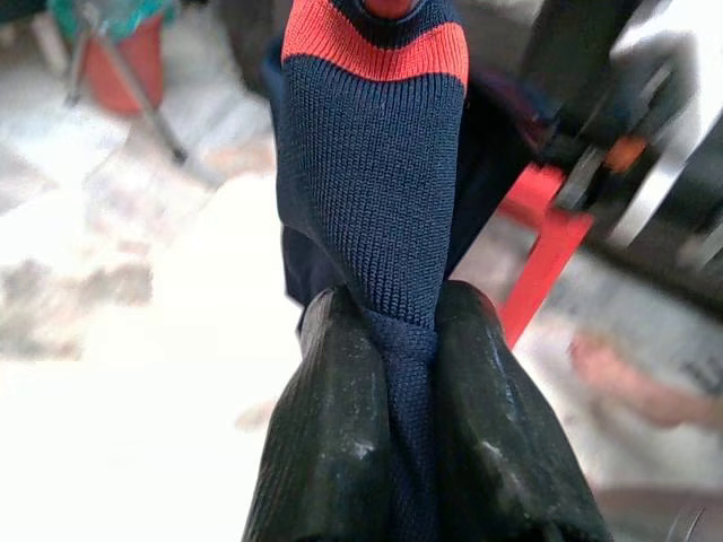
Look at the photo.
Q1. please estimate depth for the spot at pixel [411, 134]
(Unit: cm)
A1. Somewhere near 7.6 centimetres.

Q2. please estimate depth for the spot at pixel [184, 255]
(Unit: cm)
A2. Somewhere near 97.2 centimetres.

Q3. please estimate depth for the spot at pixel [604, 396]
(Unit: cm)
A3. Somewhere near 98.9 centimetres.

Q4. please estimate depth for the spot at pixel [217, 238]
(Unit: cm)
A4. Somewhere near 101.1 centimetres.

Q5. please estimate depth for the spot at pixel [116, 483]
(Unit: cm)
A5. Somewhere near 72.4 centimetres.

